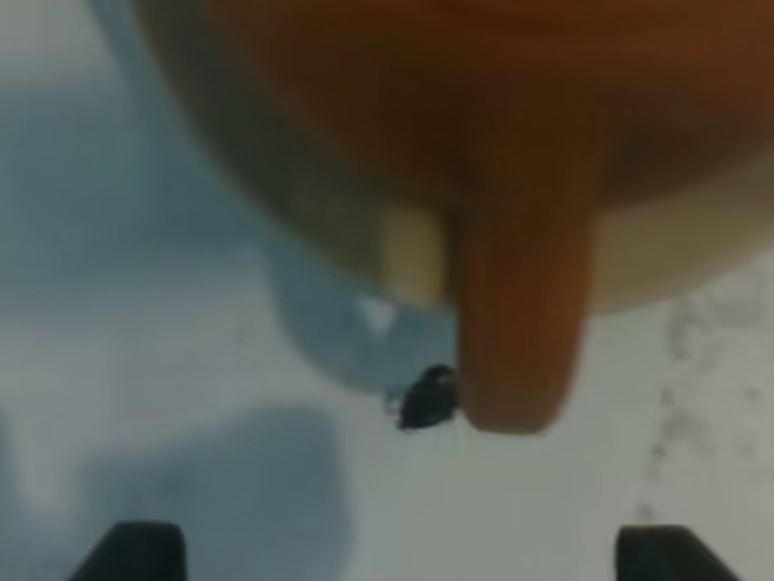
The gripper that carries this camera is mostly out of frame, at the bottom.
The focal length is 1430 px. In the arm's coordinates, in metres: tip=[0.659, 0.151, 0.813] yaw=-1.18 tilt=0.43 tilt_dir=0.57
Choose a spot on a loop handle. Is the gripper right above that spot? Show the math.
Loop handle: pixel (522, 296)
Where the gripper would land: (435, 466)
Error right in the image ≈ 0.011 m
Error up in the image ≈ 0.024 m
Image right, in the arm's axes = (cos(yaw), sin(yaw)) = (cos(-1.18), sin(-1.18)) = (0.381, -0.925)
Image up, in the arm's axes = (-sin(yaw), cos(yaw)) = (0.925, 0.381)
Move = error right · image right + error up · image up = 0.011 · (0.381, -0.925) + 0.024 · (0.925, 0.381) = (0.026, -0.001) m
Target = tip + move = (0.659, 0.151) + (0.026, -0.001) = (0.685, 0.150) m
Length of the move = √(0.026² + (-0.001)²) = 0.026 m
Lined up (within 0.02 m)? 0.026 ≥ 0.02, so no
